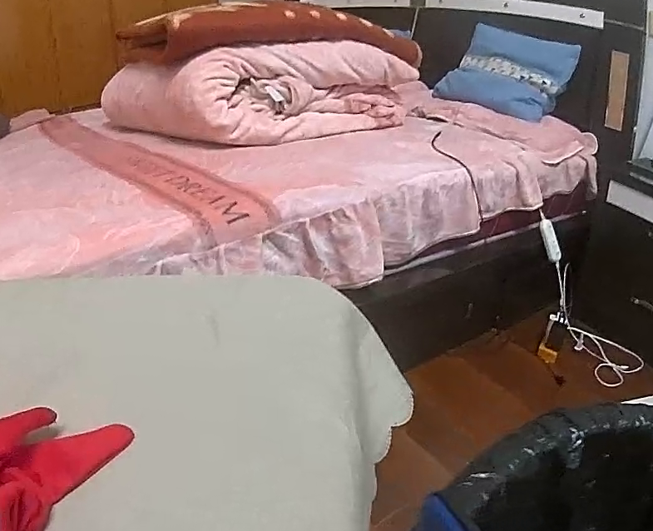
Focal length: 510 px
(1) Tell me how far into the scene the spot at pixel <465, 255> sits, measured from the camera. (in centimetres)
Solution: Depth: 113 centimetres.
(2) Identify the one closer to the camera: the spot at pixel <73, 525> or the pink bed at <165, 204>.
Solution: That's the spot at pixel <73, 525>.
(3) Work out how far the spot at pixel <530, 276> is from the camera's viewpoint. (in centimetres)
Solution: 129 centimetres from the camera.
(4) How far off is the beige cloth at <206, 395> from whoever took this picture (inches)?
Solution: Its depth is about 11 inches.
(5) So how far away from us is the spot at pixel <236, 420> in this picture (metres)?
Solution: I'd estimate 0.27 metres.
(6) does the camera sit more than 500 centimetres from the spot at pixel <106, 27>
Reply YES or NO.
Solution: NO
